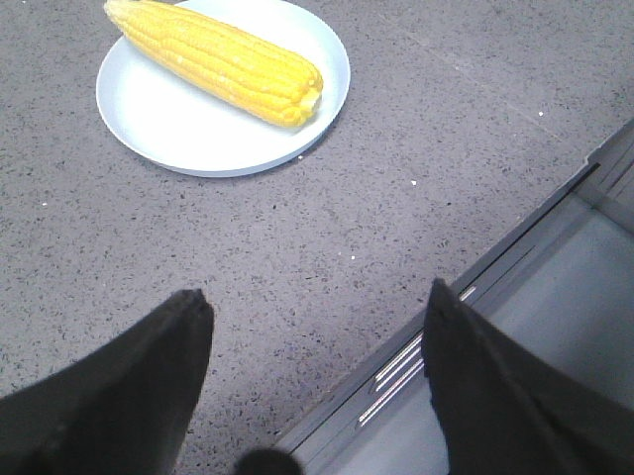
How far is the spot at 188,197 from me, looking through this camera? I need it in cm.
Roughly 32.5 cm from the viewpoint.
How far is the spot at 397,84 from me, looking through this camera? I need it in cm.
Roughly 38.2 cm from the viewpoint.
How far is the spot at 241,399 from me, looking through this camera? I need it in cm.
Roughly 25.7 cm from the viewpoint.
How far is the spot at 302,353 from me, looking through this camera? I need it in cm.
Roughly 27.0 cm from the viewpoint.
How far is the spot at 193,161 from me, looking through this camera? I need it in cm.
Roughly 33.3 cm from the viewpoint.
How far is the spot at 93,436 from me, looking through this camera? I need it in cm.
Roughly 7.1 cm from the viewpoint.
